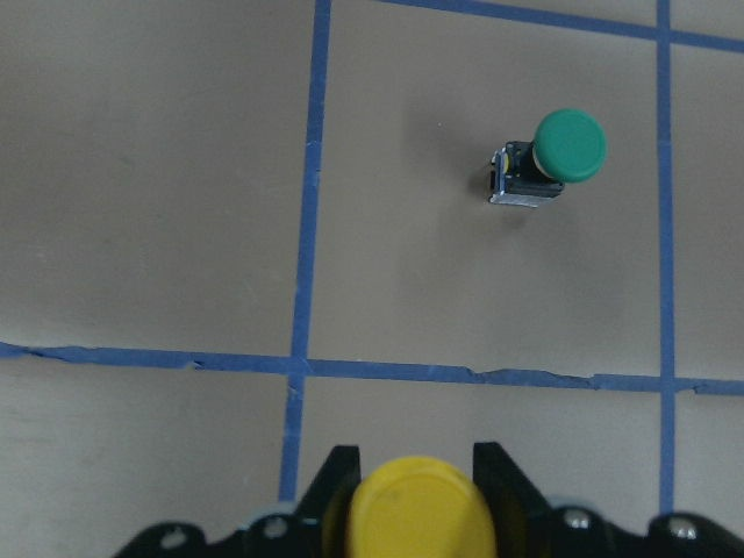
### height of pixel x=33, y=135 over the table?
0.0 cm.

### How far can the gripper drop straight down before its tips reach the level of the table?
16.6 cm.

